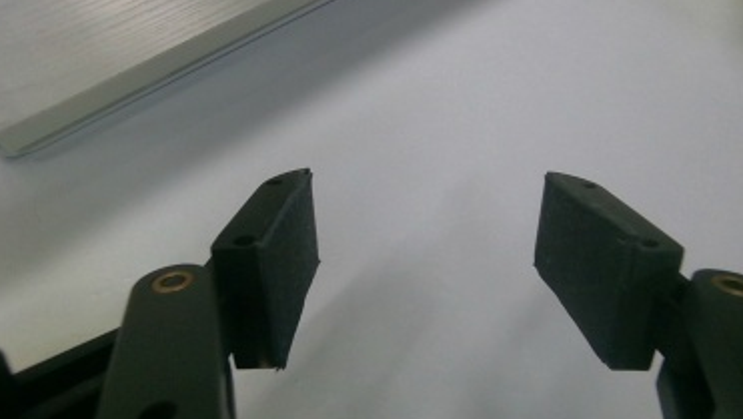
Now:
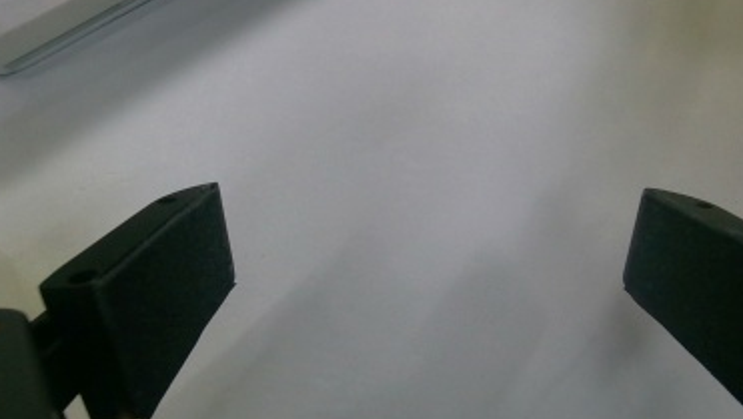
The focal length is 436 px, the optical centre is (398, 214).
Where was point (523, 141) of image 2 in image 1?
hidden
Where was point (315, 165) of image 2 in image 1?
[343, 273]
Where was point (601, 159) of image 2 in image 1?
hidden
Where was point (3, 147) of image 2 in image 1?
[9, 238]
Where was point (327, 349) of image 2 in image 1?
out of view
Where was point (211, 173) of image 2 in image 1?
hidden
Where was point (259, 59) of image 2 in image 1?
[283, 153]
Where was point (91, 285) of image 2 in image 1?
on the gripper
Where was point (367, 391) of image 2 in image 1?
out of view
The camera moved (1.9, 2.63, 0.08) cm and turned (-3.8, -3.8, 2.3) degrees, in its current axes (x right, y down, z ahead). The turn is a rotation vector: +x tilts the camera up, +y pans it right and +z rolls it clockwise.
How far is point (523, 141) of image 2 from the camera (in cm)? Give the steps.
In image 1: hidden, so can't triangulate
Depth ~ 14.3 cm
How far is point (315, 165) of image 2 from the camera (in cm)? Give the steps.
In image 1: (343, 273)
Lens distortion: small
Without the rotation = (343, 273) rotated by (3.8, 3.8, -2.3) degrees = (374, 245)
Disparity in y = 245 - 165 = 80 px
Pixels from centre = 245 - 214 = 31 px
Depth = (focal length * move down - pixels from centre * move ahead) / disparity = (436 * 2.63 - 31 * 0.08) / 80 = (1146.68 - 2.48) / 80 = 1144.2 / 80 = 14.3 cm
